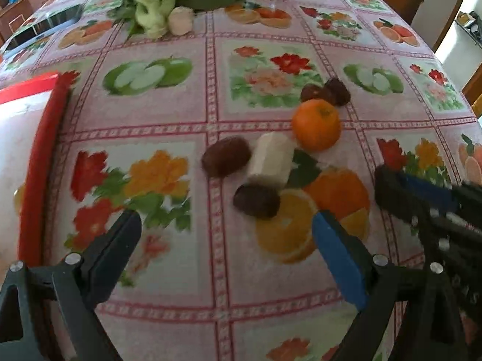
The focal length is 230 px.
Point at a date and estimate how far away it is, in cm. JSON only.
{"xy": [256, 200], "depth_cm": 12.2}
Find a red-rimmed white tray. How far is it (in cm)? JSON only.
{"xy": [45, 130], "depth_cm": 12.7}
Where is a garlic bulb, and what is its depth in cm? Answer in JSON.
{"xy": [180, 20], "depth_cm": 20.6}
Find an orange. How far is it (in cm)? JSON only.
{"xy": [316, 125], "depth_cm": 13.5}
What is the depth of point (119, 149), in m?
0.150
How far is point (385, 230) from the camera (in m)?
0.123
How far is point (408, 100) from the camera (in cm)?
18.7
